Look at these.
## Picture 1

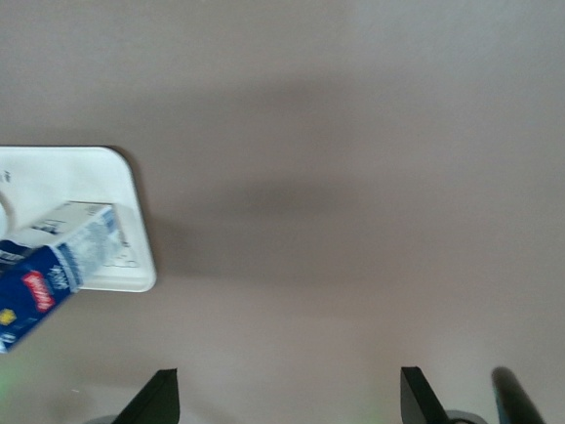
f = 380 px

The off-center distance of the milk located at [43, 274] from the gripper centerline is 0.28 meters to the left.
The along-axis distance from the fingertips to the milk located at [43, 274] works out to 0.25 meters.
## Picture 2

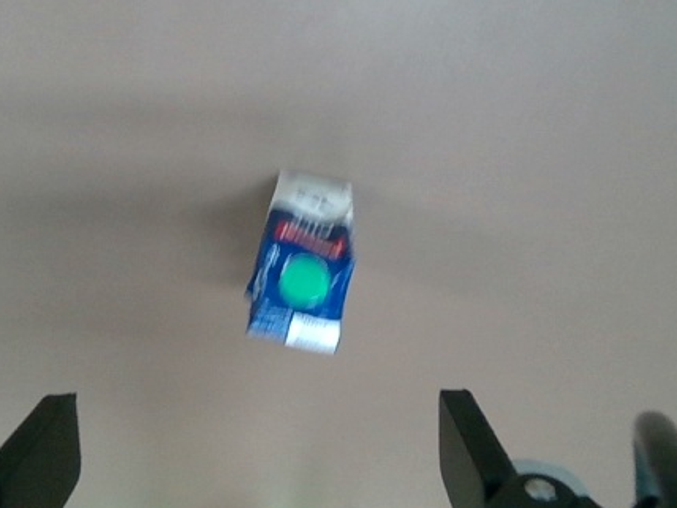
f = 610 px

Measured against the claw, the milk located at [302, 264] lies right.
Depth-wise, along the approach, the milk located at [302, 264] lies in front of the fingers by 0.28 meters.
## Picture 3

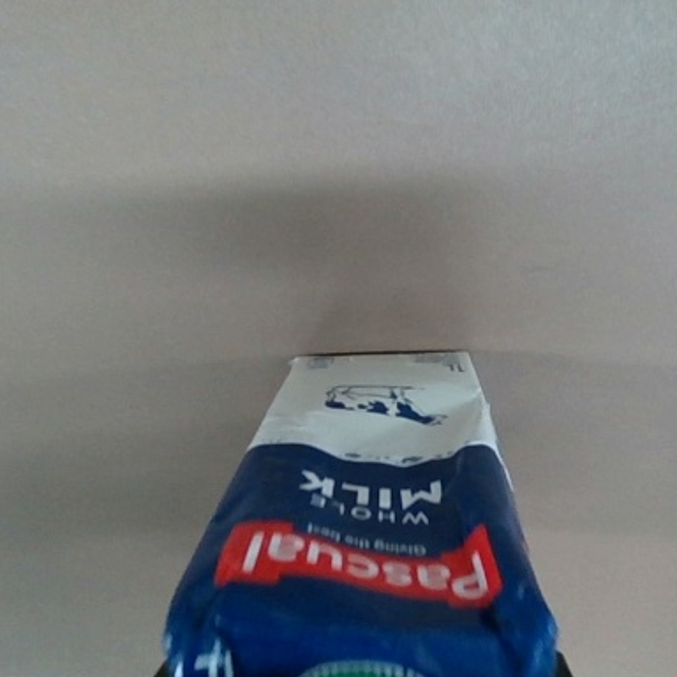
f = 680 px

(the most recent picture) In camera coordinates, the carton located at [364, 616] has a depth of 0.11 meters.
